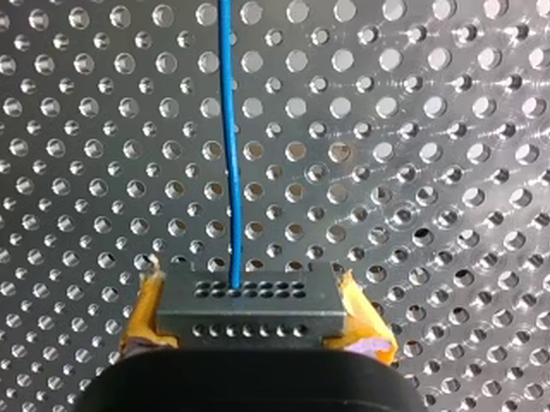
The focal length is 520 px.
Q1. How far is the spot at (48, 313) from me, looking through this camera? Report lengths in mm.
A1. 285 mm

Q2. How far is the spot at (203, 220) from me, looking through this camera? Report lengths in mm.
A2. 259 mm

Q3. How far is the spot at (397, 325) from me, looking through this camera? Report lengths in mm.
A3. 268 mm

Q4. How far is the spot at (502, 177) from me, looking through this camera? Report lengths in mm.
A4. 241 mm

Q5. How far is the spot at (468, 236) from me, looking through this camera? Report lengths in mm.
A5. 254 mm

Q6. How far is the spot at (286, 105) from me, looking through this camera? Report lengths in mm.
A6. 239 mm

